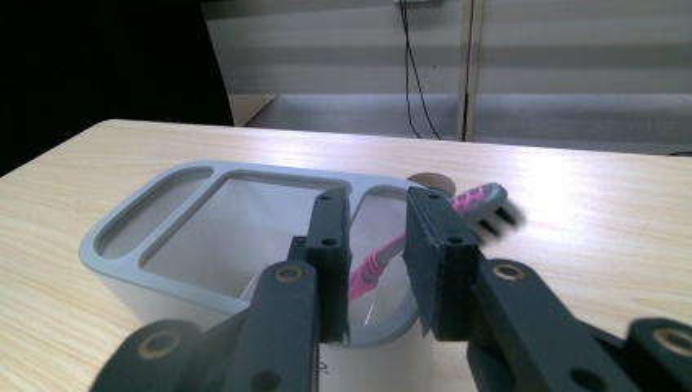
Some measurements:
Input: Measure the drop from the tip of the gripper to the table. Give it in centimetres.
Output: 13.3 centimeters.
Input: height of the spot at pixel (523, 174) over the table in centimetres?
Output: 0.0 centimeters.
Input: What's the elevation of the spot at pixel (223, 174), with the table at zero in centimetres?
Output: 11.4 centimeters.
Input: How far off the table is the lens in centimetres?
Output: 20.9 centimeters.
